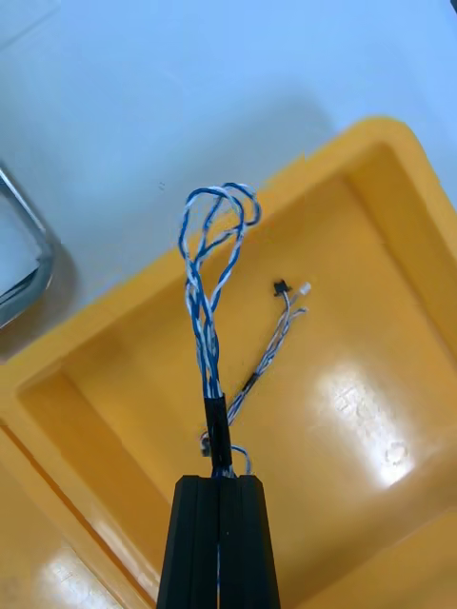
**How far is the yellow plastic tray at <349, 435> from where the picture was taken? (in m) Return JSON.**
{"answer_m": 0.316}

